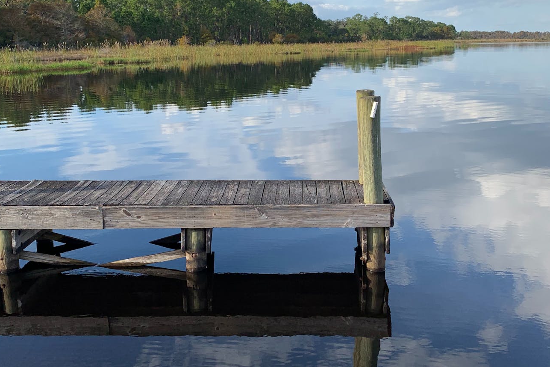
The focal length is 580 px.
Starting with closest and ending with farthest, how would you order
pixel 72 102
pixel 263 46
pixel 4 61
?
pixel 72 102 → pixel 4 61 → pixel 263 46

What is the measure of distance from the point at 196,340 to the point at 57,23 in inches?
2303

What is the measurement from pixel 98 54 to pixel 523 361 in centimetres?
4784

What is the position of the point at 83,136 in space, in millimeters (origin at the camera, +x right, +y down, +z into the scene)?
(-5647, -1381, 16926)

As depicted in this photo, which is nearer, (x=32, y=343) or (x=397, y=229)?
(x=32, y=343)

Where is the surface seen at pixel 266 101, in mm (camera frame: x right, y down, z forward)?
(-343, -3458, 24304)

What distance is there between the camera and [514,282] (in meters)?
7.07

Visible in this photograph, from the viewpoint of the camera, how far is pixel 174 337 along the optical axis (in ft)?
19.6

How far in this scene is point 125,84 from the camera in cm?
3058

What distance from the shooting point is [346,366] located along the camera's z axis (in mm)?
5422

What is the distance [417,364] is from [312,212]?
85.1 inches

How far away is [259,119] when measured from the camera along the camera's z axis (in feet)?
64.9

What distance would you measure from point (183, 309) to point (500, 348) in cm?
336

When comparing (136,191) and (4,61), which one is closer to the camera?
(136,191)

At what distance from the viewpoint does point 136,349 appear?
572 centimetres

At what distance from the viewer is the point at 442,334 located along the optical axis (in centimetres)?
592

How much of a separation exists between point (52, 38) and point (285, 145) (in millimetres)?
49969

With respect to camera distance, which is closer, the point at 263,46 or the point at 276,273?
the point at 276,273

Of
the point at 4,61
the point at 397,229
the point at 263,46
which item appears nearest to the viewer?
the point at 397,229

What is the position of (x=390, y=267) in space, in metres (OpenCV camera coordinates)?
(1.51, 1.10, 7.59)

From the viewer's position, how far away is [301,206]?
6849 millimetres

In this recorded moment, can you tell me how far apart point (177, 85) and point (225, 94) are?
4.77m

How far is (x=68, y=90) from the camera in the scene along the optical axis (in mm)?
28241
